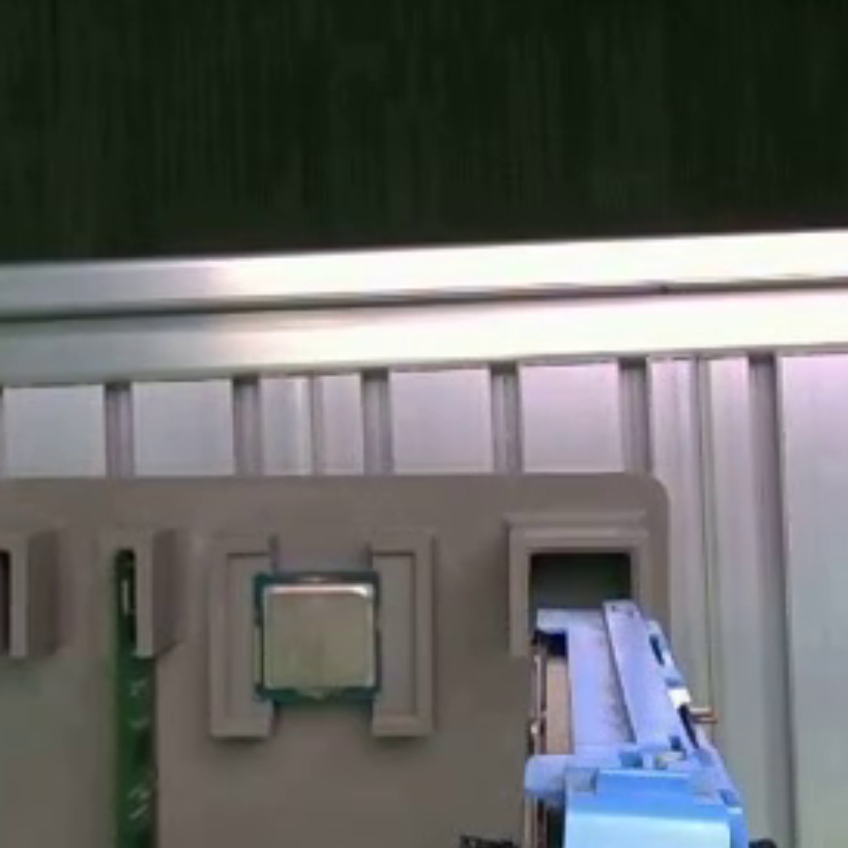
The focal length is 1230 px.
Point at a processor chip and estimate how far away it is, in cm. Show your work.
Location: (318, 619)
Opposite edges: (316, 576), (316, 697)
Size in the image = 697 - 576 = 121 px
Physical size: about 3.5 cm
Depth = focal length * physical size / size in the image = 1230 * 3.5 / 121 = 35.6 cm
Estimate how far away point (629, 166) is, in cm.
119.9
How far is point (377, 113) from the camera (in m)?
1.197
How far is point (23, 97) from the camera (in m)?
1.194
